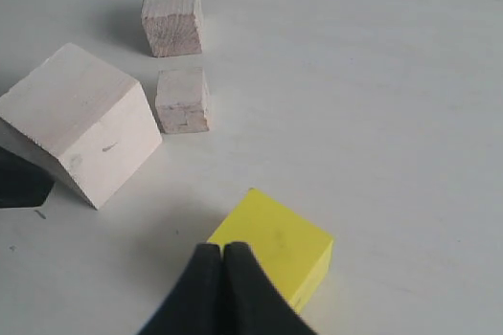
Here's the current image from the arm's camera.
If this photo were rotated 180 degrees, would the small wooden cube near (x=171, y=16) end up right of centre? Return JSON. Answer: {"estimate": "yes"}
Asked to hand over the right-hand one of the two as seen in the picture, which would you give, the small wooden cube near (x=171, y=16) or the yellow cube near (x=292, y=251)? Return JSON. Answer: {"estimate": "the yellow cube"}
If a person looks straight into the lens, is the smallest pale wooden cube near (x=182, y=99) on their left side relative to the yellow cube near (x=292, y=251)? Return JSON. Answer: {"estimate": "no"}
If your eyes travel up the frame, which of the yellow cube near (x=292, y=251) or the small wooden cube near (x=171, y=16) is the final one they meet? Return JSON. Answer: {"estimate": "the small wooden cube"}
